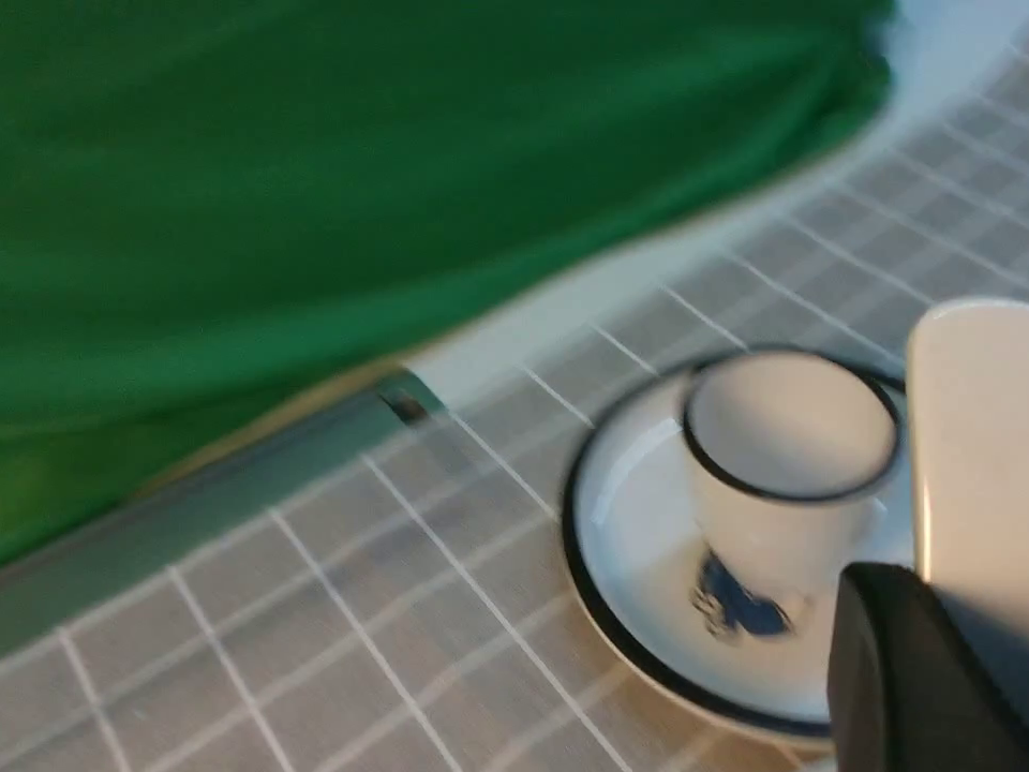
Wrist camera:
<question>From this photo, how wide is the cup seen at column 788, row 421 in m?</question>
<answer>0.063 m</answer>
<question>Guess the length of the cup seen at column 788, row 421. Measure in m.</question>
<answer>0.099 m</answer>
